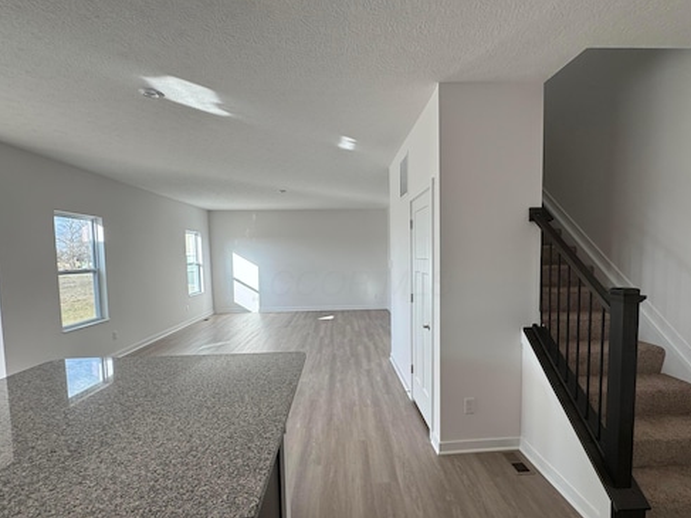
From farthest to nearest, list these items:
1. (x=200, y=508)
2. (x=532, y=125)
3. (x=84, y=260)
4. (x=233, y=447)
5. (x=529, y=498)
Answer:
(x=84, y=260), (x=532, y=125), (x=529, y=498), (x=233, y=447), (x=200, y=508)

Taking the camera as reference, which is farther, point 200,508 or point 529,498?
point 529,498

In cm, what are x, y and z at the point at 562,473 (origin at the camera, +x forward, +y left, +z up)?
(212, -126, -125)

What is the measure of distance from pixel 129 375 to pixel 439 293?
6.11 ft

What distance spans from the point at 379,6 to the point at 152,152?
325 centimetres

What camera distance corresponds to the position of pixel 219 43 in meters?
2.05

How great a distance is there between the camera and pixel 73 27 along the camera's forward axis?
75.6 inches

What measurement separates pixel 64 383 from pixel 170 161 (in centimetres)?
344

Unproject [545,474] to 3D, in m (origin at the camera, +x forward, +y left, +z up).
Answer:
(2.29, -1.25, -1.35)

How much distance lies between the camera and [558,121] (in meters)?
3.94

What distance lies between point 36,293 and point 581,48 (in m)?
5.19

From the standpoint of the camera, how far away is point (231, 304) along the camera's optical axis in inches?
378

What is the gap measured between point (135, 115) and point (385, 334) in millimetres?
4896

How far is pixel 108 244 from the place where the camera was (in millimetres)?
5511

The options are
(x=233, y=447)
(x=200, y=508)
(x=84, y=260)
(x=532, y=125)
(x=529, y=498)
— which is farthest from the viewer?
(x=84, y=260)

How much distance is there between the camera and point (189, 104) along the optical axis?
2.86 m

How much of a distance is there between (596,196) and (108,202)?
5.95m

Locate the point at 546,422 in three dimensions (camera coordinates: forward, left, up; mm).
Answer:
(2312, -1263, -1025)

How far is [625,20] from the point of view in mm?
1884

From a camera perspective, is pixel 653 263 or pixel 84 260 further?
pixel 84 260

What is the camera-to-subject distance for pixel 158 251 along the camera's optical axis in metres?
6.99

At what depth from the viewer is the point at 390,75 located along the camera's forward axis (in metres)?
2.44
